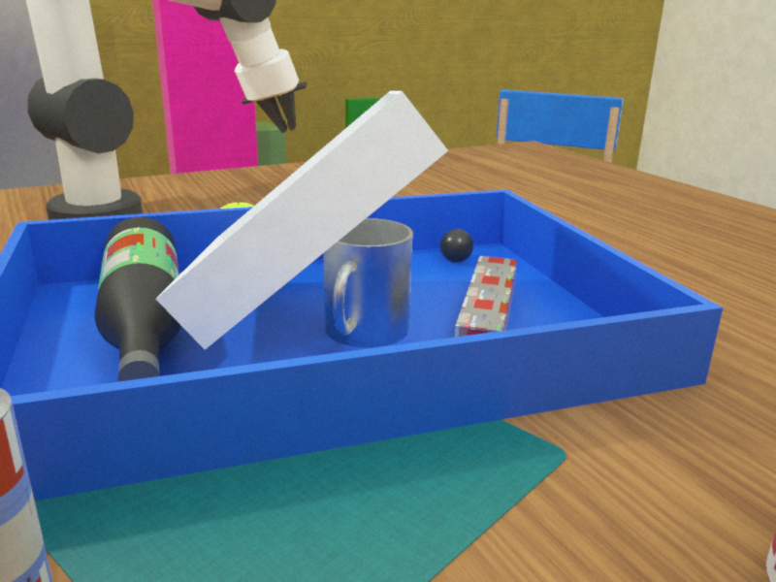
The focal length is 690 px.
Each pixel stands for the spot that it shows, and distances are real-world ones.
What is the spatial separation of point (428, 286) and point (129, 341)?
36.0cm

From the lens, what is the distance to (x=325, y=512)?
0.452m

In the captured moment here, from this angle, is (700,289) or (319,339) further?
(700,289)

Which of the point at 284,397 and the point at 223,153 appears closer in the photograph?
the point at 284,397

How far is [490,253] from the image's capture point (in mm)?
909

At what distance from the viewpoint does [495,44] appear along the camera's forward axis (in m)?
3.481

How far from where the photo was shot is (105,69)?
287.2 cm

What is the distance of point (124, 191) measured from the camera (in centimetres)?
103.8

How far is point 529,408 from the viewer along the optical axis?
56.1 centimetres

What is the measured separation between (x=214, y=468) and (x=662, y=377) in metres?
0.380

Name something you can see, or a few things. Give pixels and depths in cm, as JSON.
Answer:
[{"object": "box", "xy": [488, 297], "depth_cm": 68.3}, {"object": "mug", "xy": [369, 284], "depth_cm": 63.3}]

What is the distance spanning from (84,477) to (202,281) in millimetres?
166

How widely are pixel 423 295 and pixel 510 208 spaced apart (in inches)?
8.36

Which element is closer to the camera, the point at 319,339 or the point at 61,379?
the point at 61,379

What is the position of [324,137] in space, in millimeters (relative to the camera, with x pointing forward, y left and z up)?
(3331, 308, 744)

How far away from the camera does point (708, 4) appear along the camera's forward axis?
3491 mm

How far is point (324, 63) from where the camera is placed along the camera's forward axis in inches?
125.96

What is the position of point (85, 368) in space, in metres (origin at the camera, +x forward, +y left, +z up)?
(0.612, 0.269, -0.069)
